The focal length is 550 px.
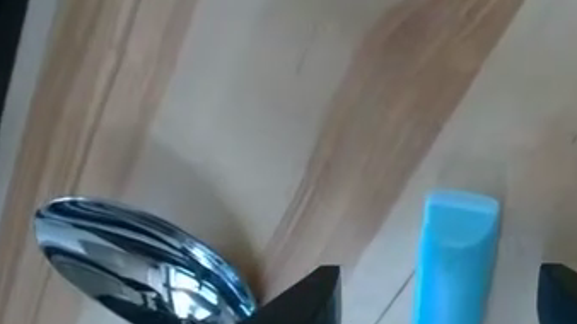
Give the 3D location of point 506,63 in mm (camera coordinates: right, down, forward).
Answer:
(39, -18, 95)

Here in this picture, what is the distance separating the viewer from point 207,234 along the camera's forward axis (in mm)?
132

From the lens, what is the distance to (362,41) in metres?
0.106

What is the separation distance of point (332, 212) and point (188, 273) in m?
0.035

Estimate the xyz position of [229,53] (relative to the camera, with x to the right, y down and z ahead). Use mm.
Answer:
(-11, -22, 118)

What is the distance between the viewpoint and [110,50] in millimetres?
129

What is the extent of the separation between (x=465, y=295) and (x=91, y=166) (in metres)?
0.091

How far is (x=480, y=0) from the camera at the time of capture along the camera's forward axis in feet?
0.310

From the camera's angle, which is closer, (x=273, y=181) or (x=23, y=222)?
(x=273, y=181)

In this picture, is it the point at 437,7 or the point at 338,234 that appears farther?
the point at 338,234

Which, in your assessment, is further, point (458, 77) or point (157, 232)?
point (157, 232)

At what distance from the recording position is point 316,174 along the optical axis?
0.117 meters

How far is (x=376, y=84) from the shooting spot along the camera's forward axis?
106 mm

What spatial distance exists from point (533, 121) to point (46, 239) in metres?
0.108

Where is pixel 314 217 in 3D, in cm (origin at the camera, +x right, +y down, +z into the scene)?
(0.6, 1.2, 12.0)

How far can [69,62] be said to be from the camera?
13.4 centimetres

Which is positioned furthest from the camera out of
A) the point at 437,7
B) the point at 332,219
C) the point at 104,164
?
the point at 104,164

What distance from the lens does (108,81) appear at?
132 mm

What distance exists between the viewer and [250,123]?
0.394ft

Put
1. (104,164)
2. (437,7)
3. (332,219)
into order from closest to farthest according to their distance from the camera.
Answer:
(437,7) < (332,219) < (104,164)

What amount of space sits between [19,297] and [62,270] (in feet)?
0.117

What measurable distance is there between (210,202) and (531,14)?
0.256 feet

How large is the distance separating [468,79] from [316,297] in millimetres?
48
